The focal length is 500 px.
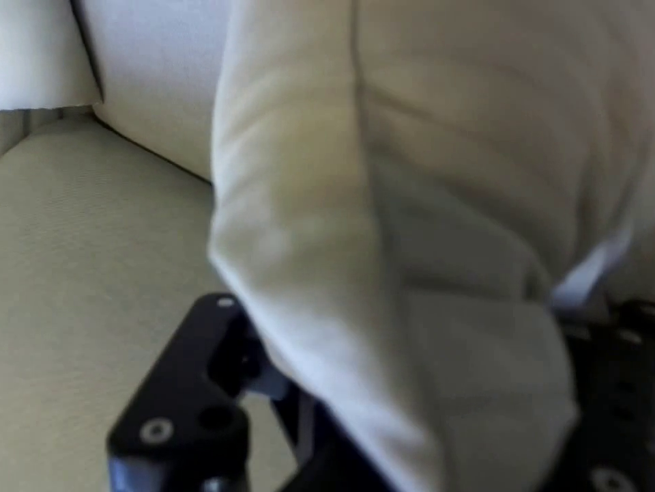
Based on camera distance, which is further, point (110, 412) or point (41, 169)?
point (41, 169)

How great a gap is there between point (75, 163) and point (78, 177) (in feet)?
0.06

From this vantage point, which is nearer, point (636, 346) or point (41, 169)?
point (636, 346)

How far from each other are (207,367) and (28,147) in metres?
0.53

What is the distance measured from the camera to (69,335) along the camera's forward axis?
43.2 cm

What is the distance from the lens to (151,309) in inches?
17.65

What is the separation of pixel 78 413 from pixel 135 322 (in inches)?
3.42

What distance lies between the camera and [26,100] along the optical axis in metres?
0.45

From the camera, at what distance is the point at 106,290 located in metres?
0.45

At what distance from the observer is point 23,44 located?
0.42 meters

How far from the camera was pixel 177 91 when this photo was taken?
45.6cm

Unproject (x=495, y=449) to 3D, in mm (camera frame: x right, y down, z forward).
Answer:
(26, 31, 79)

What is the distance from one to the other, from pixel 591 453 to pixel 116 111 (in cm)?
55.5

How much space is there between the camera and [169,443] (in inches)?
3.22

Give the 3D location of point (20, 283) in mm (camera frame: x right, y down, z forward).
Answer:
(-282, 35, 444)

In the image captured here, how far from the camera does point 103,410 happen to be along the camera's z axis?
0.41 m

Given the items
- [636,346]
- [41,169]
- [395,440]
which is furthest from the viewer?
[41,169]

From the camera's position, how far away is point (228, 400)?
9.2cm

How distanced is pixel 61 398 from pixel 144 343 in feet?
0.26

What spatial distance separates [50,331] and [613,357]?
448 millimetres

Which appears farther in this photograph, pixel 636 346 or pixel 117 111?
pixel 117 111

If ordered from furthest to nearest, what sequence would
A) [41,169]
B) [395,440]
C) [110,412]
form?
[41,169] → [110,412] → [395,440]

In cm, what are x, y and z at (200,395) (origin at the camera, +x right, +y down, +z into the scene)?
(-2.4, 2.8, 9.3)
